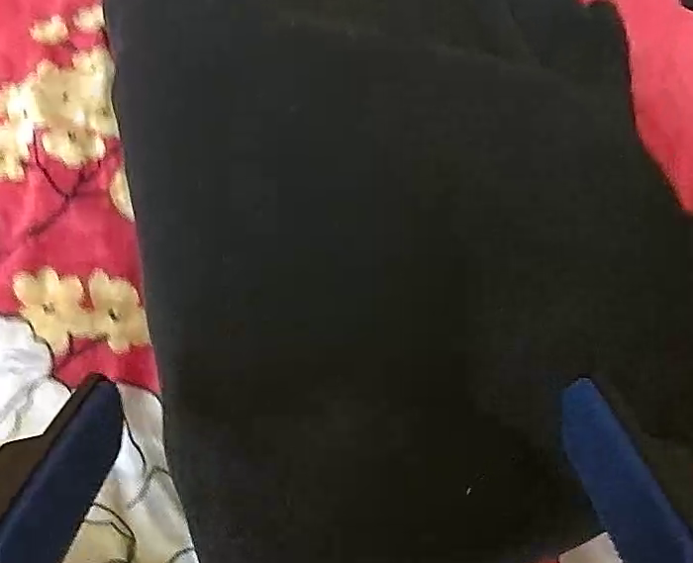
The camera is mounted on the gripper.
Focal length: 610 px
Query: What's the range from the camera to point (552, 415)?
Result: 13.9 centimetres
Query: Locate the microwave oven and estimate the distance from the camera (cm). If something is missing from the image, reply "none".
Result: none
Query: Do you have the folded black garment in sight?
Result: Yes
